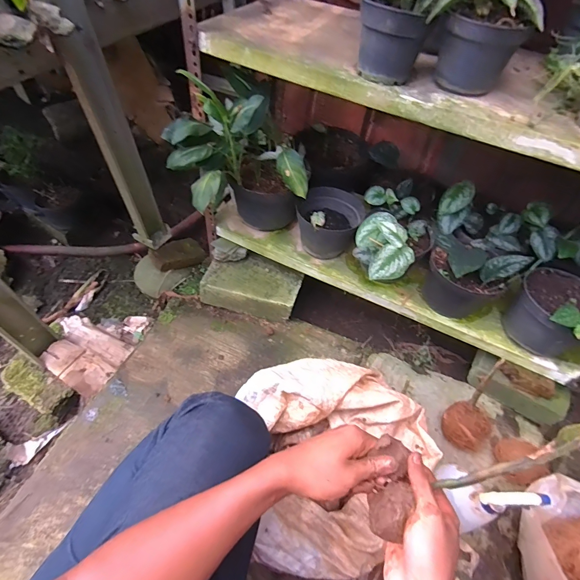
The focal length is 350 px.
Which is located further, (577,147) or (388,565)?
(577,147)

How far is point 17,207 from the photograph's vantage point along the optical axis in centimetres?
124.4

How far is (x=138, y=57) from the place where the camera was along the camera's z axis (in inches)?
45.22

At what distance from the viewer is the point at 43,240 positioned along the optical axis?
1.199 m

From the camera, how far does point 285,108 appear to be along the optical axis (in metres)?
1.169

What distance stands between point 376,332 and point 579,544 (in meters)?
0.652

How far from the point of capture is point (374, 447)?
1.349 ft

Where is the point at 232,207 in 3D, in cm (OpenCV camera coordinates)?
(-17.1, -24.8, 105.7)

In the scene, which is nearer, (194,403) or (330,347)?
(194,403)

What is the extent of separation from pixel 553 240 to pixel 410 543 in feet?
2.315

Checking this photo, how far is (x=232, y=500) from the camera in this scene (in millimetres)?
366

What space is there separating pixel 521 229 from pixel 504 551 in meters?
0.682

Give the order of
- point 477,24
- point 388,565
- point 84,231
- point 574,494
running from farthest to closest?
point 84,231
point 574,494
point 477,24
point 388,565

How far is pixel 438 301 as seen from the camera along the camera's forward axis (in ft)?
2.749

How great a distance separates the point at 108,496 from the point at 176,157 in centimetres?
60.9

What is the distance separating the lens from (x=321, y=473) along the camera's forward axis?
15.10 inches

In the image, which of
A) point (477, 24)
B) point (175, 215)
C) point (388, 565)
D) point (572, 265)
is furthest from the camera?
point (175, 215)

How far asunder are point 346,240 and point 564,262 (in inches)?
19.72

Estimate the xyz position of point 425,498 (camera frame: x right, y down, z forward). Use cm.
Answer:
(13.9, 21.4, 36.1)

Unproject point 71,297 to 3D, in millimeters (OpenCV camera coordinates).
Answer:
(-657, 22, 1063)

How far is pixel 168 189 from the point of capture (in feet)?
4.452

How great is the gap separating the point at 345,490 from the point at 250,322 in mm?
645

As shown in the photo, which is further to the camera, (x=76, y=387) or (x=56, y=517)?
(x=76, y=387)
